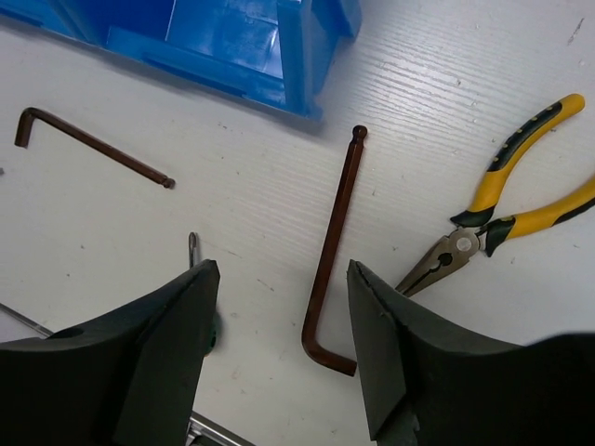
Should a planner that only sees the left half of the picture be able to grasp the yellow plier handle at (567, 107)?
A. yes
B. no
B.

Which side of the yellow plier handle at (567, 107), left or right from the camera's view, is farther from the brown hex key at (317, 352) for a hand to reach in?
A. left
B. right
B.

